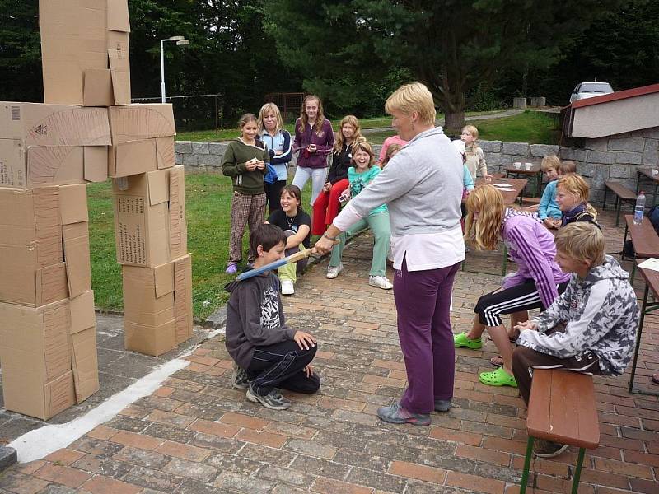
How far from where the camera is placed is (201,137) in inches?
732

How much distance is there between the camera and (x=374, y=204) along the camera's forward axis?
316cm

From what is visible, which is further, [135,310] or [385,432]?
[135,310]

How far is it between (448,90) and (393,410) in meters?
13.0

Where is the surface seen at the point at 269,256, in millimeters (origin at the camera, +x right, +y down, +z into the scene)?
(-365, 58, 3611)

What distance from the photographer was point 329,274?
21.1 ft

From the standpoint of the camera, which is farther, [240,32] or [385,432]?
[240,32]

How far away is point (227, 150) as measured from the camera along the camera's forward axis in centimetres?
624

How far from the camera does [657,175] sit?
9414 millimetres

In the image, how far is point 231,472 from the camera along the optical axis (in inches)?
117

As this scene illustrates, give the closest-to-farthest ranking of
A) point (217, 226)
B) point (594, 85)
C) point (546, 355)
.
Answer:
1. point (546, 355)
2. point (217, 226)
3. point (594, 85)

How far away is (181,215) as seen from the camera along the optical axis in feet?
14.4

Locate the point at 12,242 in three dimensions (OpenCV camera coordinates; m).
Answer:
(-1.75, -0.03, 3.27)

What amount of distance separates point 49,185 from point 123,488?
5.45 ft

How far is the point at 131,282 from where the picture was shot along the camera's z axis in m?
4.21

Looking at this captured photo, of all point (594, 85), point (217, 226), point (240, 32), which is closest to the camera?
point (217, 226)

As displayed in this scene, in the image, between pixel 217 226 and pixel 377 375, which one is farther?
pixel 217 226

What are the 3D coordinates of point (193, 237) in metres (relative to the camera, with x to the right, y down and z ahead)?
(-1.83, -0.13, 7.98)

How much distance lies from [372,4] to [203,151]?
510cm

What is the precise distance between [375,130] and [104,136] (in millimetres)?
14537

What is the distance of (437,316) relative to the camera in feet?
11.3

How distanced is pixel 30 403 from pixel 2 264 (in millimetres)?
830

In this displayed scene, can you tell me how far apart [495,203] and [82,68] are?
2.61m
